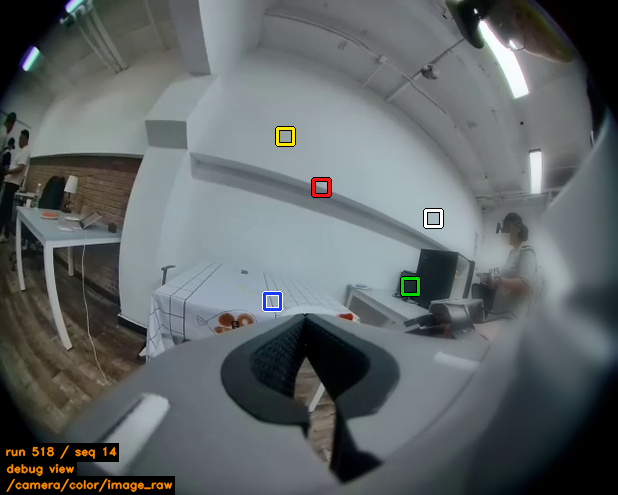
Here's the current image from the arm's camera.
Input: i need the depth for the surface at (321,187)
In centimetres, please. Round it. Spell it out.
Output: one hundred six centimetres
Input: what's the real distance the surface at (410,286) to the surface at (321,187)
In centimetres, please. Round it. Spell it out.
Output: one hundred forty-three centimetres
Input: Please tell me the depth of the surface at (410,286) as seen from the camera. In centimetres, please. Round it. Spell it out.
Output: one hundred forty-one centimetres
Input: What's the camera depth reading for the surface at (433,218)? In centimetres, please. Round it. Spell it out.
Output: one hundred fifty-five centimetres
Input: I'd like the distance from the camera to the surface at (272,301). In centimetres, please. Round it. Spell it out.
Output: fifty-six centimetres
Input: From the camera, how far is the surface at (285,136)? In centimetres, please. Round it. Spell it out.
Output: ninety-five centimetres
